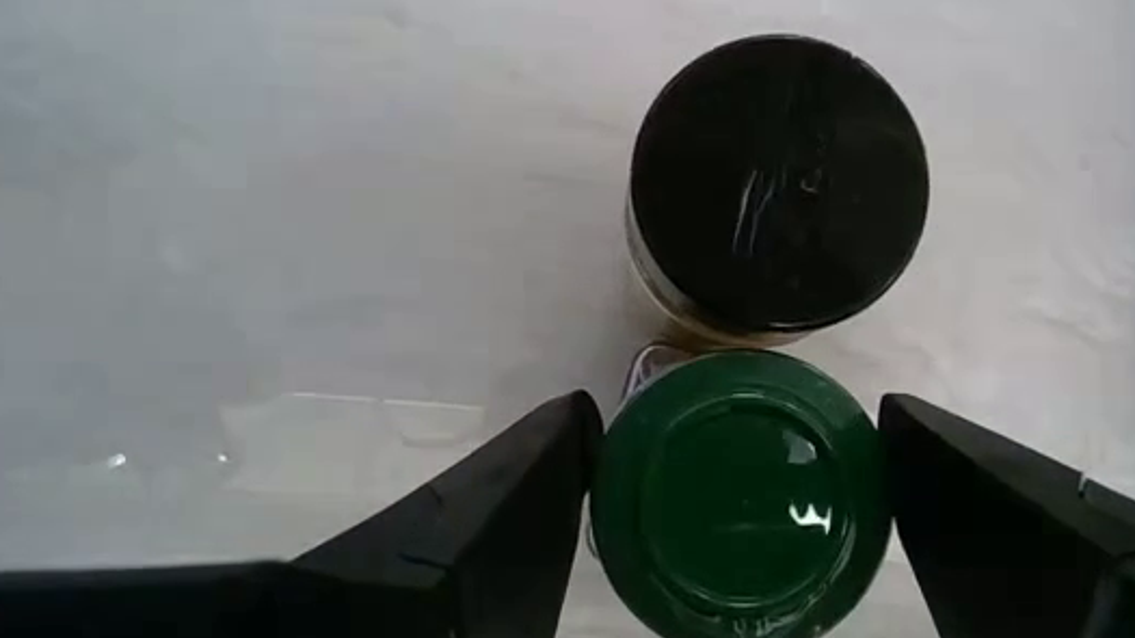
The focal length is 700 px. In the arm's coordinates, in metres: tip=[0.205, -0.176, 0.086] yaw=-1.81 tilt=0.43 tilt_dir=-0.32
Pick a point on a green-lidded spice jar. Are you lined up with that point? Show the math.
Green-lidded spice jar: at (738, 492)
Going straight down, the gripper lands at: (742, 421)
Error right in the picture ≈ -0.002 m
Error up in the picture ≈ -0.009 m
Picture right, in the arm's axes = (cos(yaw), sin(yaw)) = (cos(-1.81), sin(-1.81)) = (-0.237, -0.972)
Picture up, in the arm's axes = (-sin(yaw), cos(yaw)) = (0.972, -0.237)
Move = error right × picture right + error up × picture up = -0.002 × (-0.237, -0.972) + (-0.009) × (0.972, -0.237) = (-0.008, 0.004) m
New position = tip + move = (0.205, -0.176) + (-0.008, 0.004) = (0.197, -0.172) m
Distance to move = √((-0.008)² + 0.004²) = 0.009 m
Lined up (within 0.02 m)? 0.009 < 0.02, so yes
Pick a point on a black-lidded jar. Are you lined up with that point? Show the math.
Black-lidded jar: at (777, 182)
Going straight down, the gripper lands at: (742, 421)
Error right in the picture ≈ 0.004 m
Error up in the picture ≈ 0.034 m
Picture right, in the arm's axes = (cos(yaw), sin(yaw)) = (cos(-1.81), sin(-1.81)) = (-0.237, -0.972)
Picture up, in the arm's axes = (-sin(yaw), cos(yaw)) = (0.972, -0.237)
Move = error right × picture right + error up × picture up = 0.004 × (-0.237, -0.972) + 0.034 × (0.972, -0.237) = (0.032, -0.012) m
New position = tip + move = (0.205, -0.176) + (0.032, -0.012) = (0.237, -0.188) m
Distance to move = √(0.032² + (-0.012)²) = 0.034 m
Lined up (within 0.02 m)? 0.034 ≥ 0.02, so no
